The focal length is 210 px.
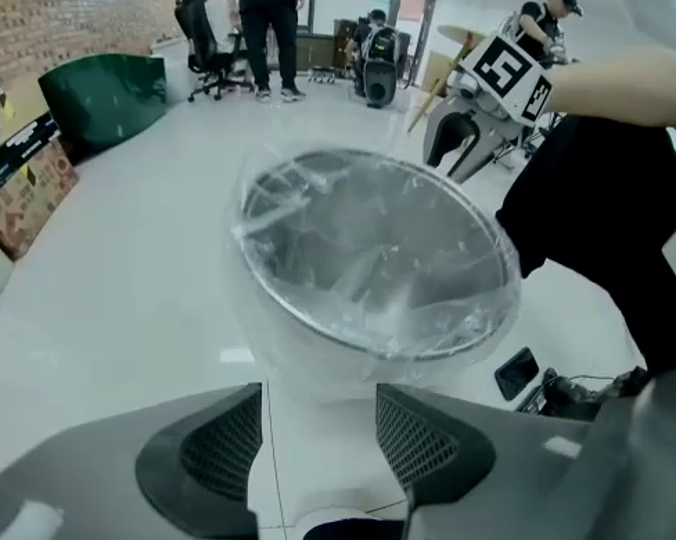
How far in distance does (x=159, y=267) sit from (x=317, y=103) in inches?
72.50

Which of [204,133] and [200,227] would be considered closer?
[200,227]

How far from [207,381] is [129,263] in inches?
16.44

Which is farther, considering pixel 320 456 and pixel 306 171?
pixel 320 456

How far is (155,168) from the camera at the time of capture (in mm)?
710

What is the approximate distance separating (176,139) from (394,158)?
53.03 inches

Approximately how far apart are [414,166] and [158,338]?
0.55m

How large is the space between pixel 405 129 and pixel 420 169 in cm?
152.7

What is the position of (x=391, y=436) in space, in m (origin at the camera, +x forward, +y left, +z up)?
(0.076, -0.026, -0.073)

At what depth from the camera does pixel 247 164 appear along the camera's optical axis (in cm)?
76.5

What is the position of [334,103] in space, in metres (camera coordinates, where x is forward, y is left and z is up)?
(1.606, 0.000, 1.479)

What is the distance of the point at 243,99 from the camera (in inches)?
59.74

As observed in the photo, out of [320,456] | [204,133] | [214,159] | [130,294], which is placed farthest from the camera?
[204,133]

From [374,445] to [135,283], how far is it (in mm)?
657

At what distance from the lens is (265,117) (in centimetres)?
118.2

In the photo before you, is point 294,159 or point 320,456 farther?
point 320,456

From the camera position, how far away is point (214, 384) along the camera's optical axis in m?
0.31

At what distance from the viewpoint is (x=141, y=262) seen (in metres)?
0.43

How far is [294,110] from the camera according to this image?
1.34 meters

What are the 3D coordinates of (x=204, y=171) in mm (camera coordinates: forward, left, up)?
(712, 528, 414)

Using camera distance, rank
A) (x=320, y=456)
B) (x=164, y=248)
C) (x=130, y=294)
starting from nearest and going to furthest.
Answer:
(x=320, y=456), (x=130, y=294), (x=164, y=248)

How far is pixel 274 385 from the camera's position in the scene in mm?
337

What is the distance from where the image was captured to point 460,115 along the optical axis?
227 millimetres
